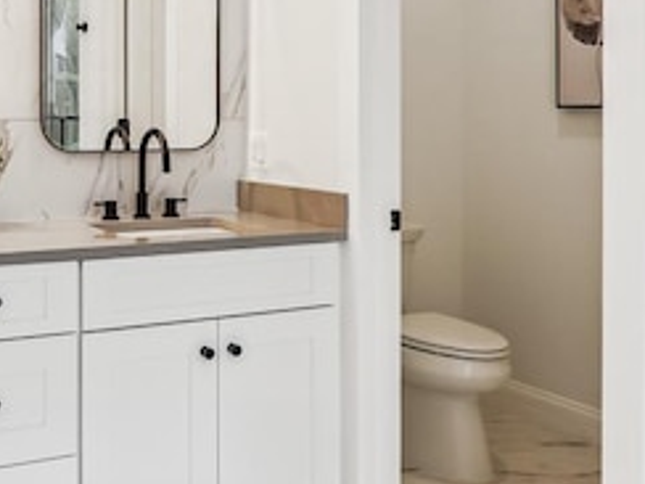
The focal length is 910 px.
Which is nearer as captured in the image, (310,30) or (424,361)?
(310,30)

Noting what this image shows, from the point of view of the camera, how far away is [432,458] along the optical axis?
331 cm

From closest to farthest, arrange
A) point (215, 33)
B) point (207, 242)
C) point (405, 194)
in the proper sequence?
1. point (207, 242)
2. point (215, 33)
3. point (405, 194)

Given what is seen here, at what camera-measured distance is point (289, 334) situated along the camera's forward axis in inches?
99.3

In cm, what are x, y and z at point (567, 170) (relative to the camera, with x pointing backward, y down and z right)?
(-361, -28, 87)

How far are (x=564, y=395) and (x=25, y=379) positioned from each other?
233 cm

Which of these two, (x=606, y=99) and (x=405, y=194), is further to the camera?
(x=405, y=194)

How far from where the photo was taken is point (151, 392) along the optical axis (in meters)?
2.27

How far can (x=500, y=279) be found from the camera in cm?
394

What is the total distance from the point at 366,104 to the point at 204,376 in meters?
0.84

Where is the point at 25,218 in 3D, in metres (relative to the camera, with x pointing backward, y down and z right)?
(-2.60, -0.06, -0.88)

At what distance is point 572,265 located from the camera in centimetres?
365

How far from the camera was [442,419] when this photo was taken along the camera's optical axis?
3272 millimetres

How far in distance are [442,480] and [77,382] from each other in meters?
1.54

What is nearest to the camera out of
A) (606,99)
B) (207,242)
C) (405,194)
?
(606,99)

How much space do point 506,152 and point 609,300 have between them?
1941 mm

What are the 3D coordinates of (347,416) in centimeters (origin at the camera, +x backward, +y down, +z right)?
(-267, 47, 5)

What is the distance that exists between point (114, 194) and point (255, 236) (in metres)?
0.59

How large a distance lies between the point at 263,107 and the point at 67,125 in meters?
0.64

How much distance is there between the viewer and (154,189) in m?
2.82

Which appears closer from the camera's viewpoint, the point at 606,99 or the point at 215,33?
the point at 606,99

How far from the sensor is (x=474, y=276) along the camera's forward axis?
4.04m

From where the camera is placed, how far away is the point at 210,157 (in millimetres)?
2925
